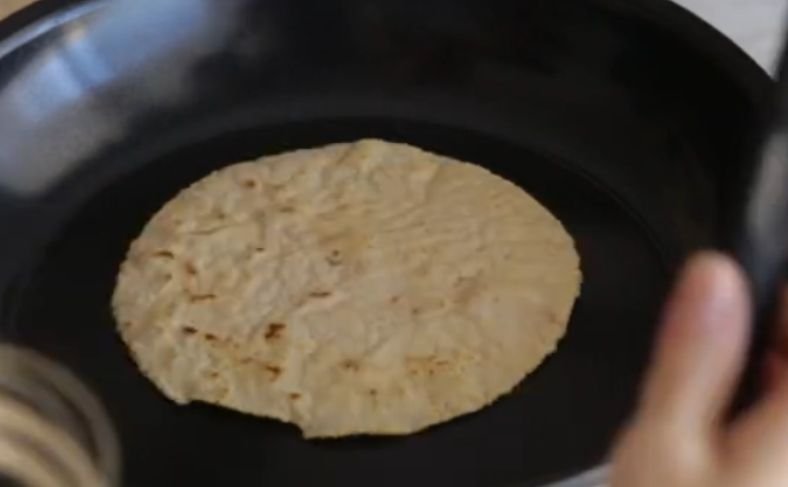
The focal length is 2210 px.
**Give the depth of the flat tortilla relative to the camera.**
approx. 71 centimeters

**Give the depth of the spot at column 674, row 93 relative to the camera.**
approx. 75 centimeters

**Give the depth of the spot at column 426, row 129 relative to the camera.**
approx. 78 centimeters

